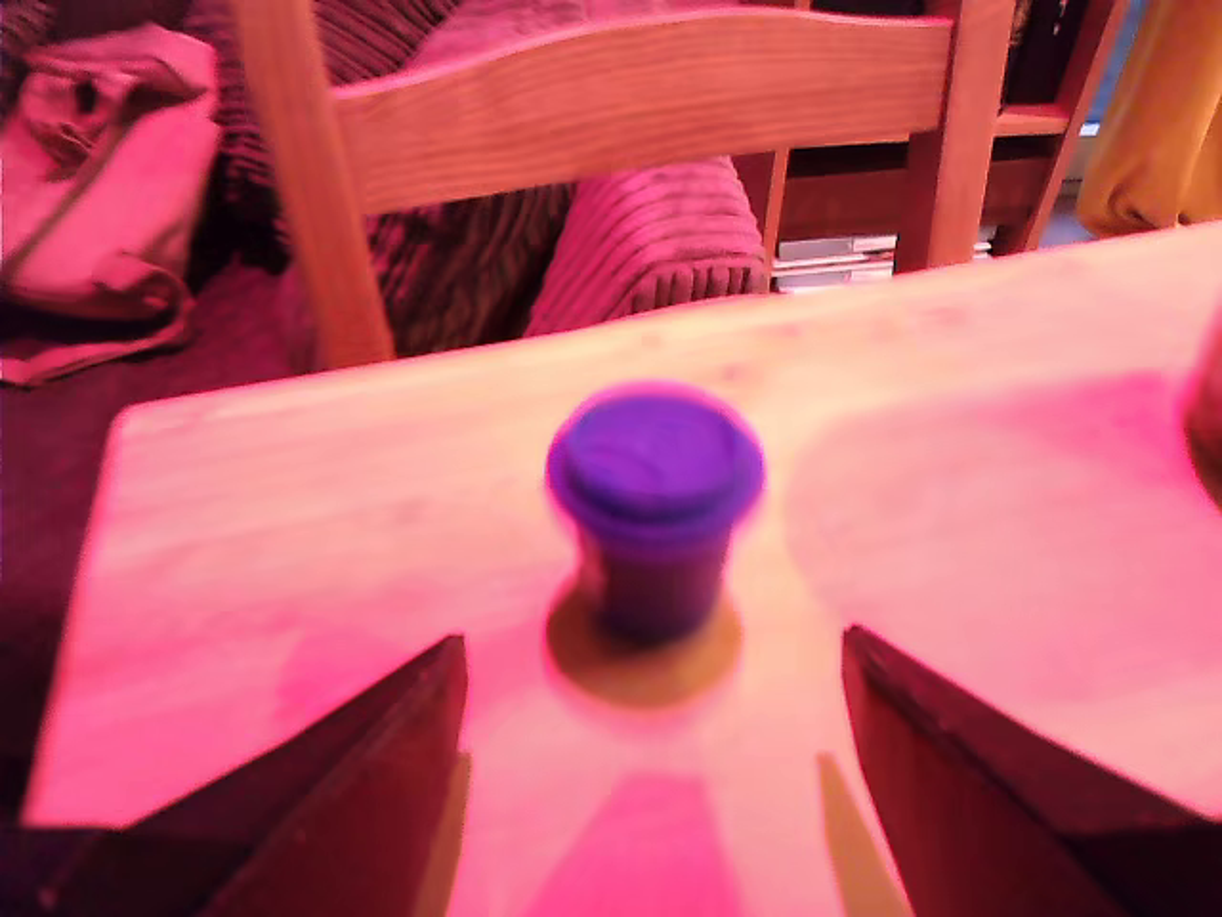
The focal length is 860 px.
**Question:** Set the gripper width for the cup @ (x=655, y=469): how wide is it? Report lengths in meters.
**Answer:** ~0.03 meters

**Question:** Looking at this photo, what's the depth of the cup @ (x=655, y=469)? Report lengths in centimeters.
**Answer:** ~13 centimeters

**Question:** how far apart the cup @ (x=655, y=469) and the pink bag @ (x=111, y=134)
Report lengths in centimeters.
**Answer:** ~86 centimeters

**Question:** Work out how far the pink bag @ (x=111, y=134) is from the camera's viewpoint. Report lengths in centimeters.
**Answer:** ~79 centimeters

